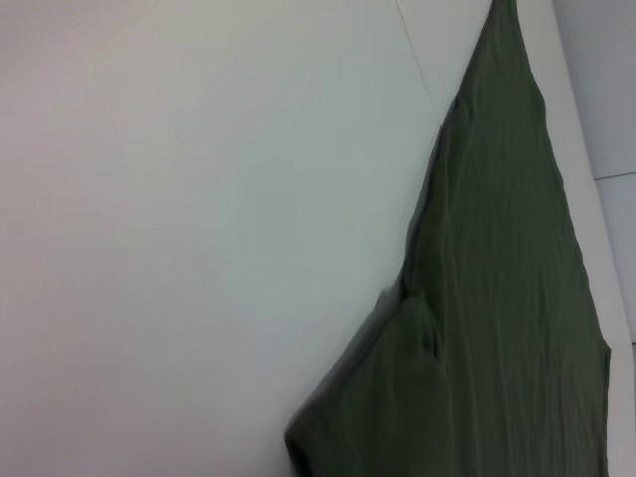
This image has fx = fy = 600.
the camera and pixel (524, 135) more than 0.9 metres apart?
no

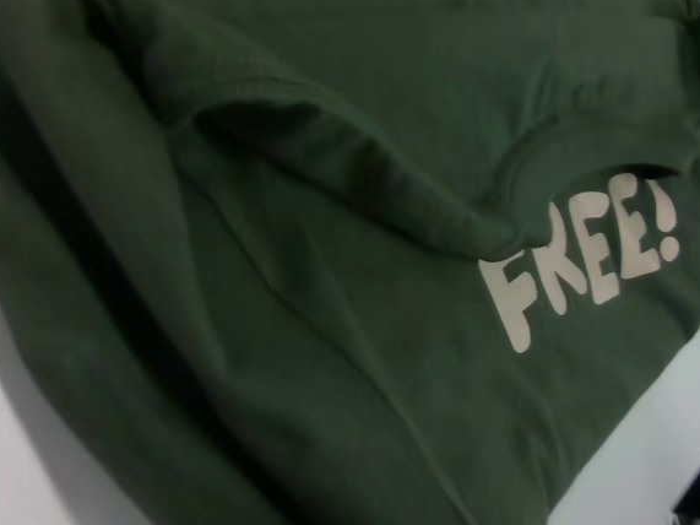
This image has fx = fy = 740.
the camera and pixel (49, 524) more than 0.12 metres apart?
yes

